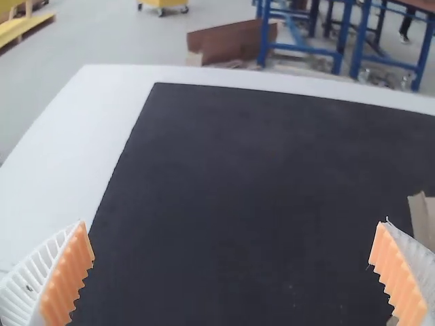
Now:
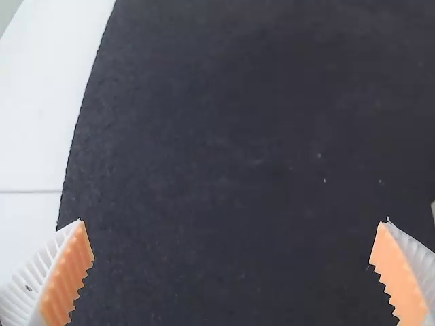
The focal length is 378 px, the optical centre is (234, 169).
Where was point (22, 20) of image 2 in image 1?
[40, 127]
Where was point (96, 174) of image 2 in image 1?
[102, 280]
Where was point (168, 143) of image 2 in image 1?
[166, 267]
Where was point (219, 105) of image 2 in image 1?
[212, 243]
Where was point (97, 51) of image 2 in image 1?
[109, 179]
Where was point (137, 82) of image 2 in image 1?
[143, 213]
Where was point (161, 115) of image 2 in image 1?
[162, 244]
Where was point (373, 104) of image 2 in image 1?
[344, 249]
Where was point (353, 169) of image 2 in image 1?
[321, 300]
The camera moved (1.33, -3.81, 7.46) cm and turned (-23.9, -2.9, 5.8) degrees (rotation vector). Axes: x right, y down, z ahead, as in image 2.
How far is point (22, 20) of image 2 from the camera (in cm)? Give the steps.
Match in image 1: (40, 127)
Lens distortion: too large to triangulate
Estimated depth: about 57.2 cm
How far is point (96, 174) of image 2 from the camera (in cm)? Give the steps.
Match in image 1: (102, 280)
Lens distortion: too large to triangulate
Estimated depth: about 39.8 cm
